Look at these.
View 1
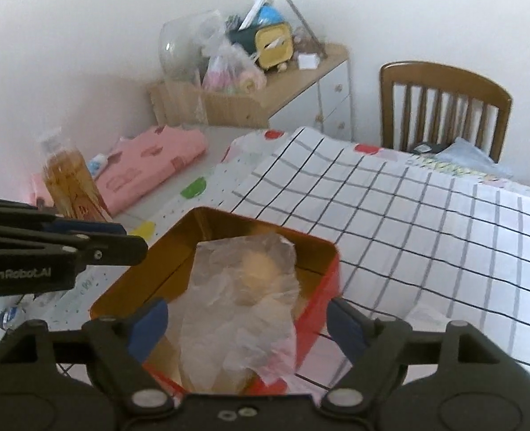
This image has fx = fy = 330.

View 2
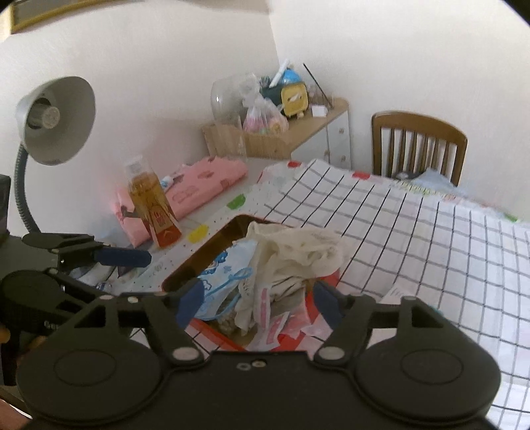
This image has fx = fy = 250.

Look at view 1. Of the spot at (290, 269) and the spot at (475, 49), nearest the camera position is the spot at (290, 269).
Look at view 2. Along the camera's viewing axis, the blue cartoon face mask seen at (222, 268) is 29.2 centimeters out.
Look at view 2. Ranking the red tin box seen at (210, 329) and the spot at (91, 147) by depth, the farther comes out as the spot at (91, 147).
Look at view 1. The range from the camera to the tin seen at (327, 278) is 27.5 centimeters.
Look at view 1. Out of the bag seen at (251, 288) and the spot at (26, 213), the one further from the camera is the bag seen at (251, 288).
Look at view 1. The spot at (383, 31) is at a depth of 93.6 centimeters.
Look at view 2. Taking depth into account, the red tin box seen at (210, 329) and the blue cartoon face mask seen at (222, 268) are 7.6 centimeters apart.
